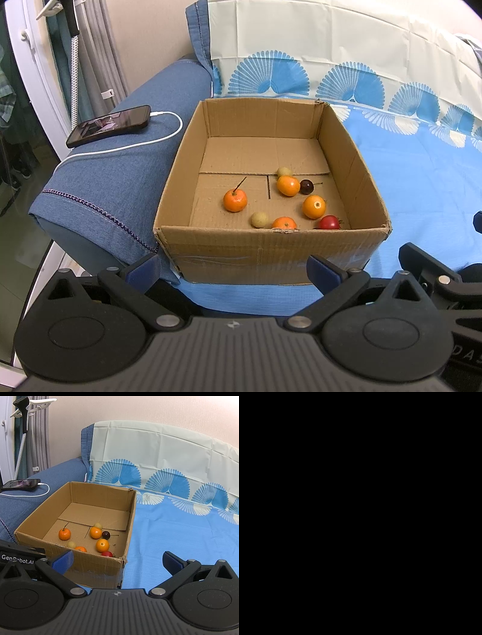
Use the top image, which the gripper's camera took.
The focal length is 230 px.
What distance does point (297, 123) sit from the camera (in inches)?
18.85

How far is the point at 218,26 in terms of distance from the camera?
1.853 feet

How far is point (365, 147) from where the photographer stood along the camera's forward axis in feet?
1.706

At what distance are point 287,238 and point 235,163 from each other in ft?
0.851

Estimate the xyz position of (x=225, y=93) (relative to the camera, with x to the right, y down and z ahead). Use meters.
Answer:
(-0.032, -0.363, 0.695)

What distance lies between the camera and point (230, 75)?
0.654 meters

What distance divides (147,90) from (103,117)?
0.156m

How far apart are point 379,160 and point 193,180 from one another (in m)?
0.464

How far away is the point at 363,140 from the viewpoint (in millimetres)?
541

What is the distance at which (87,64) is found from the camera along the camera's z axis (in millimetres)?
556

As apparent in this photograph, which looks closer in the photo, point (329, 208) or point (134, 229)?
point (134, 229)

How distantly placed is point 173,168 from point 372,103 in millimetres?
742

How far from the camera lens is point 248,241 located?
0.781 ft

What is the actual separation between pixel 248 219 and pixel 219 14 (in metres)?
0.659

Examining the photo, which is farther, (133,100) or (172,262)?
(133,100)

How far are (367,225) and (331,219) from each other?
5.9 centimetres

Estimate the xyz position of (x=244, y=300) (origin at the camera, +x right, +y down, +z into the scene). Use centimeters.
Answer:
(1.4, 14.6, 30.7)

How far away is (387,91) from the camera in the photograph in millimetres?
598

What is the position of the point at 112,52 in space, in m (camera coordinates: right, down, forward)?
(-0.550, -0.668, 0.732)

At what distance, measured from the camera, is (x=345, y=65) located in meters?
0.579

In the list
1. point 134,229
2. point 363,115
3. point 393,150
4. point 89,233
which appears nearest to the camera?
point 89,233

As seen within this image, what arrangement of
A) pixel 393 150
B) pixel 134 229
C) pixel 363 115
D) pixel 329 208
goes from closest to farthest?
pixel 134 229 < pixel 329 208 < pixel 393 150 < pixel 363 115

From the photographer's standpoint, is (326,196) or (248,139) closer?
(326,196)
